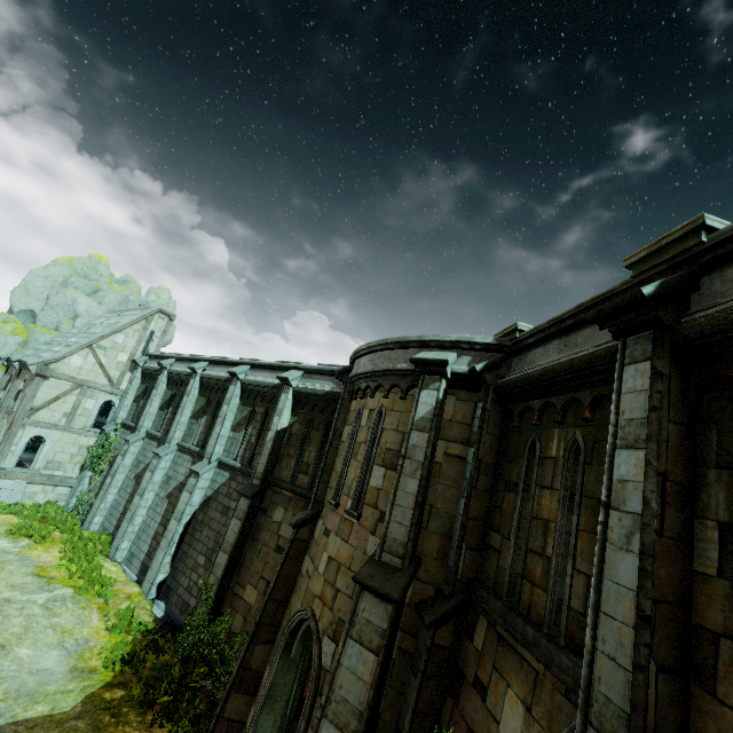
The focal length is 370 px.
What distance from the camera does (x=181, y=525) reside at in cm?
1496

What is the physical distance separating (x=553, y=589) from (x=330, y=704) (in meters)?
4.40

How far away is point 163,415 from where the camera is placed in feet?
66.9

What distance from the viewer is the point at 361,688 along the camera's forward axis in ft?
19.8

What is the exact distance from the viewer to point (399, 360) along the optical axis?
28.5ft

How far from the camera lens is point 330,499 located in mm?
9195

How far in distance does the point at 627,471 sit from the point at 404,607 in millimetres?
4977

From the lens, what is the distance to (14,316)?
104 feet

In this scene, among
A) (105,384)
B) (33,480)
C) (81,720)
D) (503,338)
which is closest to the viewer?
(503,338)

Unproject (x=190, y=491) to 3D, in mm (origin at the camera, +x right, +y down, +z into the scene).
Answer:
(-7353, 5245, 15328)

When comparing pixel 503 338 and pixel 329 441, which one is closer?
pixel 503 338

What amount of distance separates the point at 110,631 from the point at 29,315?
34.1m

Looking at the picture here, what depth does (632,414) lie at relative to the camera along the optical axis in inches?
148

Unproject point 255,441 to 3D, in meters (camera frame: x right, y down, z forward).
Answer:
(-4.61, 3.13, 15.29)

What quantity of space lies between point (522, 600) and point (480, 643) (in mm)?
1179

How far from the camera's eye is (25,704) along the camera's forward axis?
8516 mm

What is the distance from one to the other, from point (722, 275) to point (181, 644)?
631 inches

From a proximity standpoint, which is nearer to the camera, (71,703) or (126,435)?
(71,703)

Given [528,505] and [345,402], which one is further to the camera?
[345,402]

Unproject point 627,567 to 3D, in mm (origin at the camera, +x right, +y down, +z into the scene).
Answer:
(2379, 1835, 3346)

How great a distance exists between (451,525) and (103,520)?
66.2 ft

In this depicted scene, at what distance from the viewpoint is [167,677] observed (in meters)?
10.4

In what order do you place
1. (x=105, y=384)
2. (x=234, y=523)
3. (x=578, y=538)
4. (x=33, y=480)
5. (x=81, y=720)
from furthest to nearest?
(x=105, y=384) > (x=33, y=480) > (x=234, y=523) > (x=81, y=720) > (x=578, y=538)
